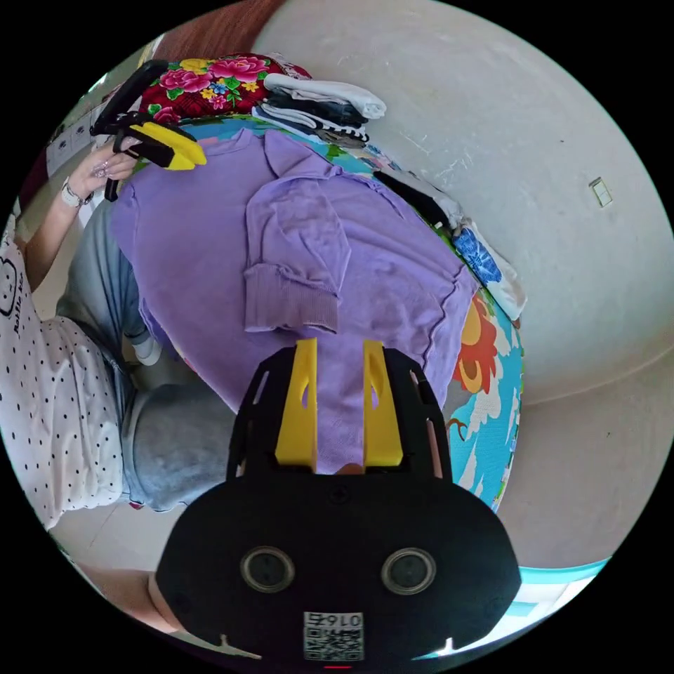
[INFO] the point at (266,203) range from camera: 27 centimetres
[INFO] the point at (310,322) camera depth: 23 centimetres
[INFO] the point at (498,297) or the point at (359,211) nearer camera: the point at (359,211)
[INFO] the point at (500,425) distance from lens: 35 centimetres
[INFO] the point at (218,316) range from camera: 20 centimetres
[INFO] camera depth of the point at (324,351): 24 centimetres
[INFO] est. distance the point at (266,203) to the point at (324,351): 26 centimetres
